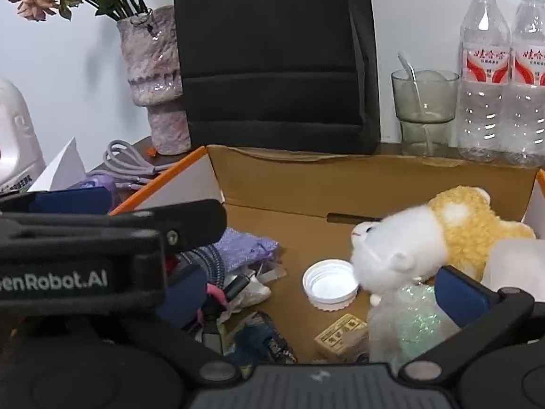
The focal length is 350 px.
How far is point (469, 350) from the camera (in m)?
0.061
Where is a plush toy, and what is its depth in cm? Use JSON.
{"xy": [455, 231], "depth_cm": 22.9}
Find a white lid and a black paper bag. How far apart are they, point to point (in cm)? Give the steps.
White lid: pixel (329, 282), depth ≈ 24.6 cm
Black paper bag: pixel (277, 37), depth ≈ 38.0 cm
Offset in the image plane ≈ 24.7 cm
Depth offset = 38.0 − 24.6 = 13.4 cm
Distance = √(offset in the image plane² + depth offset²) = √(24.7² + 13.4²) = 28.1 cm
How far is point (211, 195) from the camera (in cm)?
36.6
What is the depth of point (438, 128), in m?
0.416
